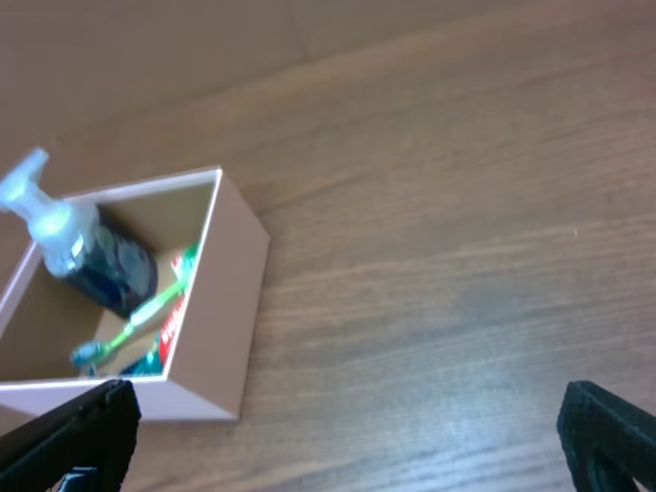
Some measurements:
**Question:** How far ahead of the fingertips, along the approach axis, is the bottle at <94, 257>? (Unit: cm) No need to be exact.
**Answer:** 28 cm

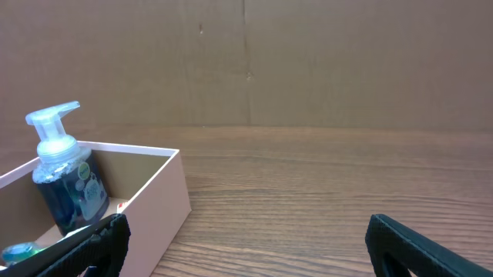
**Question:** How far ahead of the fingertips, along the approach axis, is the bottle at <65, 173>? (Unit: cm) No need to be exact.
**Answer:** 19 cm

